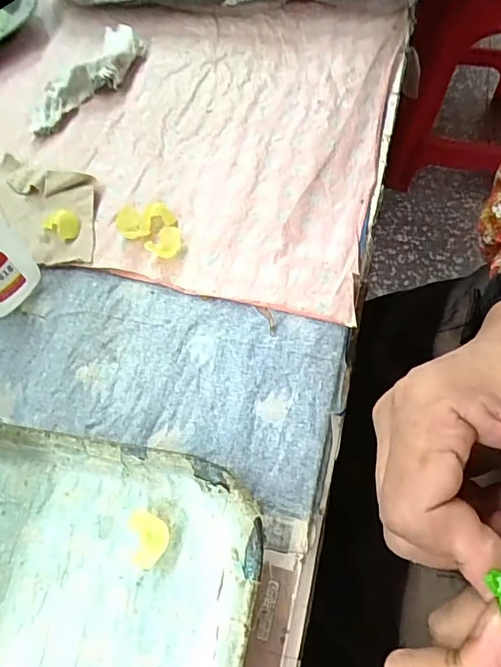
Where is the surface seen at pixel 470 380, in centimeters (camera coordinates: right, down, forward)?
(8.3, 1.8, 18.1)

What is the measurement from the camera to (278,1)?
0.38 meters

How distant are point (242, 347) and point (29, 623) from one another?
0.17 meters

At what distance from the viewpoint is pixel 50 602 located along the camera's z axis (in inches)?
8.42

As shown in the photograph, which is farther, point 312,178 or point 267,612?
point 312,178

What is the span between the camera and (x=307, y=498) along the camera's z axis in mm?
232

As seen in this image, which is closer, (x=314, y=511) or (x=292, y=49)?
(x=314, y=511)

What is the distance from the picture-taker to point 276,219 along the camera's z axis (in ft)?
1.03

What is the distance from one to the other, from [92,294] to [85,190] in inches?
3.07

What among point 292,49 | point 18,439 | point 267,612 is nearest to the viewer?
point 267,612

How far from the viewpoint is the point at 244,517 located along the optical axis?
21.0cm

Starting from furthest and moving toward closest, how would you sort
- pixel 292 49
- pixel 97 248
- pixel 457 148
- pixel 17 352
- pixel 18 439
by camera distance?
1. pixel 457 148
2. pixel 292 49
3. pixel 97 248
4. pixel 17 352
5. pixel 18 439

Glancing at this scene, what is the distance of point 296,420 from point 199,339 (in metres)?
0.07

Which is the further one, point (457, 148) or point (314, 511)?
point (457, 148)

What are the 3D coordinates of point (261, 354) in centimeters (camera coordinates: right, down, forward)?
(0.6, 1.2, 26.9)

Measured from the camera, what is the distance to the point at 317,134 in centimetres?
34.2

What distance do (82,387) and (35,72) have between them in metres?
0.27

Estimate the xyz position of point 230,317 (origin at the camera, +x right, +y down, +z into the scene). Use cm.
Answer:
(-1.1, -0.9, 28.2)

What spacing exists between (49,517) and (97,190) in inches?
8.22

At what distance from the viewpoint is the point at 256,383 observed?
26.0 centimetres

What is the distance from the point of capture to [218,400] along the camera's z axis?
0.26m

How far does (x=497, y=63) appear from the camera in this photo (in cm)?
114.6

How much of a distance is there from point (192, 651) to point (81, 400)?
0.14 meters
